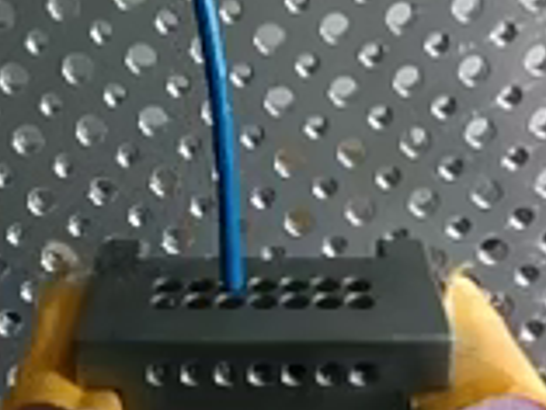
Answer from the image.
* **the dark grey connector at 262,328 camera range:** 116 mm
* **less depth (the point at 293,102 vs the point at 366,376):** the point at 366,376
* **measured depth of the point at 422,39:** 318 mm
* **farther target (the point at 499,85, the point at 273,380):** the point at 499,85
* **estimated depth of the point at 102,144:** 326 mm
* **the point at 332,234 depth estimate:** 338 mm
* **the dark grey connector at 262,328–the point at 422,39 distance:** 217 mm
